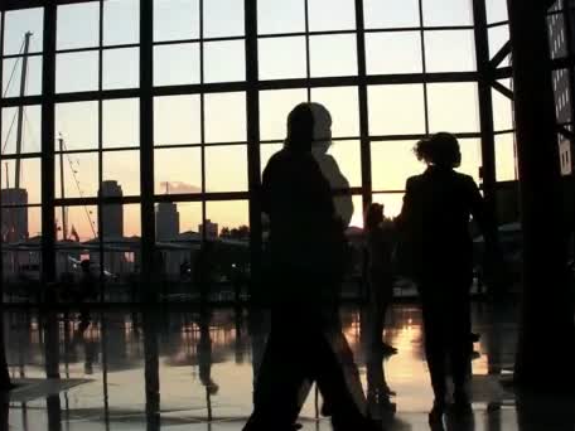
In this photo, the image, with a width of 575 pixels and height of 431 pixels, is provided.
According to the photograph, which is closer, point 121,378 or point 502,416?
point 502,416

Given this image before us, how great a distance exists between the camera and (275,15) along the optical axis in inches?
825

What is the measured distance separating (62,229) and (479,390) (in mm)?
17753

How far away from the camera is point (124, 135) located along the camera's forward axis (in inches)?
839

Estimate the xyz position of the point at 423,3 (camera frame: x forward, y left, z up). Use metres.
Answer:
(20.74, -3.36, 5.26)

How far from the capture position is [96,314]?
19494 mm

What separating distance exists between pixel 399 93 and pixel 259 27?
3.90 m

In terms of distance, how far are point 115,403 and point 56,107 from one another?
1729 cm

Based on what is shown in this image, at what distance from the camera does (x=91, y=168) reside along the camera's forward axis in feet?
71.1

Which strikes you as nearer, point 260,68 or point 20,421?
point 20,421

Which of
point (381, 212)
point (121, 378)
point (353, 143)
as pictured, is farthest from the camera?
point (353, 143)

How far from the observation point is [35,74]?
22.0 metres

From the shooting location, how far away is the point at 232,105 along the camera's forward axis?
20.9 m

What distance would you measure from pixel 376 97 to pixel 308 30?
2396mm

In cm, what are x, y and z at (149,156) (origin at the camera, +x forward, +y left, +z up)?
(2112, 351, 149)

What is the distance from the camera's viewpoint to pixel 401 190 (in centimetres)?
2032

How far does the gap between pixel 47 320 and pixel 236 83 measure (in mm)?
7580

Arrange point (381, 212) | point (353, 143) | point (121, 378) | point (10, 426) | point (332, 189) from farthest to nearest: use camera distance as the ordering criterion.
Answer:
point (353, 143)
point (381, 212)
point (121, 378)
point (10, 426)
point (332, 189)

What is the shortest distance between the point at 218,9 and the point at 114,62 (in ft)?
9.96

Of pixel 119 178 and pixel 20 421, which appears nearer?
pixel 20 421

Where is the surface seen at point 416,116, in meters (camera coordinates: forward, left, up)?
(20.49, -3.16, 2.42)

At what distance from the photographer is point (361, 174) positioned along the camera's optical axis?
20.3 metres

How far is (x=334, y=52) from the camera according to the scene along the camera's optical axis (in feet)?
67.8
